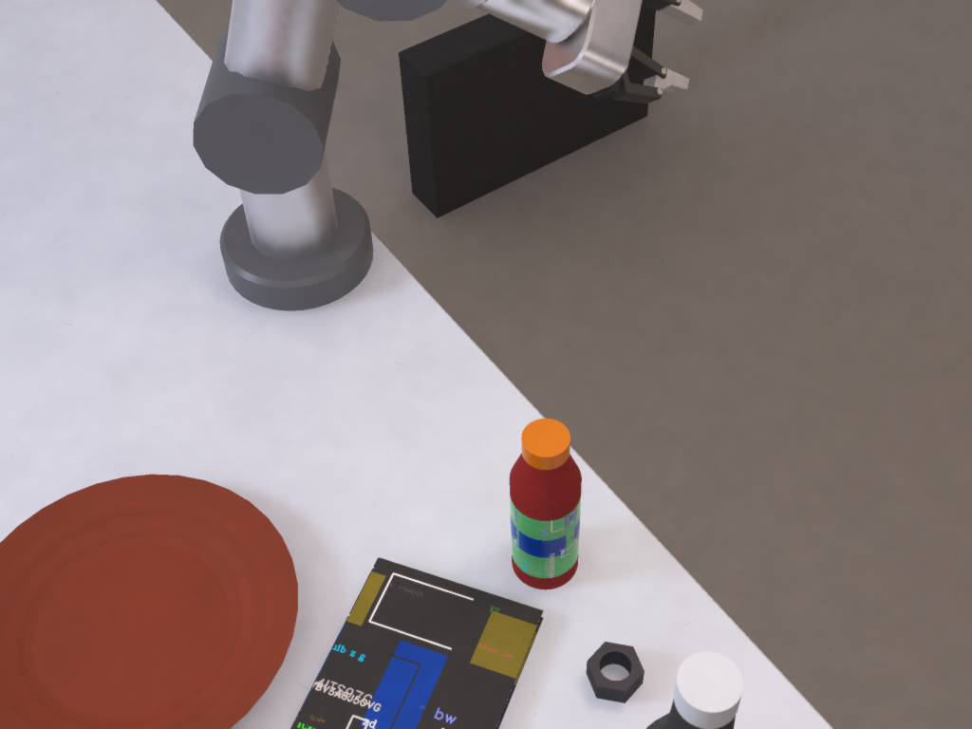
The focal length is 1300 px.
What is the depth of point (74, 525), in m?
0.915
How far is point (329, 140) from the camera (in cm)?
229.7
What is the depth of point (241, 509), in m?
0.913
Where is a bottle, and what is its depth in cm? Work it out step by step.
Position in the image: (545, 507)
Edges: (510, 504), (580, 504)
Size in the image = 580 - 510 = 70 px
Physical size ≈ 4.5 cm
Depth = focal length × physical size / size in the image = 1300 × 4.5 / 70 = 83.6 cm
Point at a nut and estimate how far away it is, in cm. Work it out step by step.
Position in the image: (619, 658)
Edges: (586, 667), (643, 677)
Size in the image = √((643 - 586)² + (677 - 667)²) = 58 px
Physical size ≈ 3.6 cm
Depth = focal length × physical size / size in the image = 1300 × 3.6 / 58 = 80.7 cm
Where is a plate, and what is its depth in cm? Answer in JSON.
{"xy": [142, 608], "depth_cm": 88.0}
